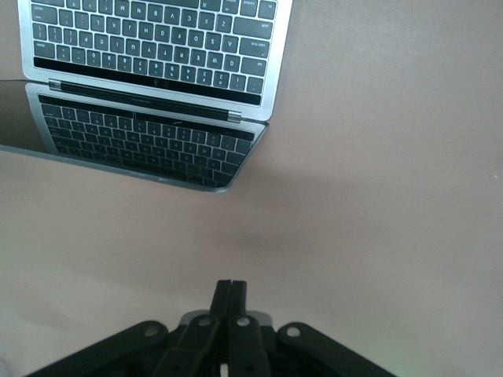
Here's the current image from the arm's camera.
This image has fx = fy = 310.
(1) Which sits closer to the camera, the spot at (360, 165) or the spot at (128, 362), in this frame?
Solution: spot at (128, 362)
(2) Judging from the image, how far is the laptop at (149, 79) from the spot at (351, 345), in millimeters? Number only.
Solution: 428
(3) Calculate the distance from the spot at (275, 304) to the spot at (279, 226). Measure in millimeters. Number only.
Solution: 117
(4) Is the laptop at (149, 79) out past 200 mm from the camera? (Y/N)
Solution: Y
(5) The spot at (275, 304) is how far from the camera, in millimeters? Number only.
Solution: 411
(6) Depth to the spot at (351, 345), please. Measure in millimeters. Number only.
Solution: 414
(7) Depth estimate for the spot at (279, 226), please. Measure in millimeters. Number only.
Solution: 378
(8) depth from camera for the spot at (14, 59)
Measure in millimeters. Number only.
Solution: 363
